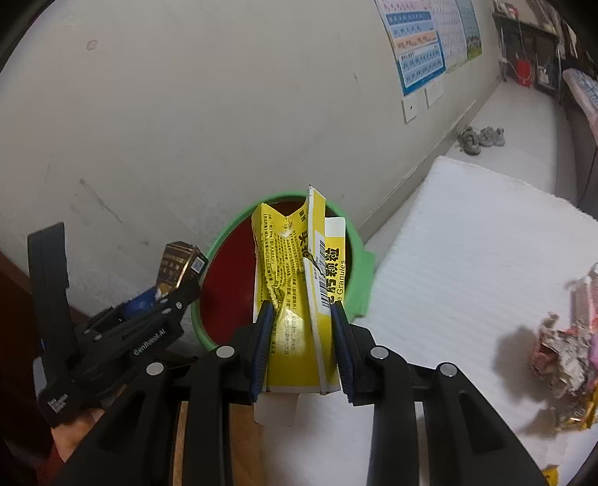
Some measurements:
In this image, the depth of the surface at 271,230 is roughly 5.4 in.
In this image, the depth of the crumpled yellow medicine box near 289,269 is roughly 5.0 in.
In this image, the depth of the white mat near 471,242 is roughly 8.5 in.
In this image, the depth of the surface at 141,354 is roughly 4.1 in.
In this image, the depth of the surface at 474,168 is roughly 10.4 in.
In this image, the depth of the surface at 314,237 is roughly 5.2 in.
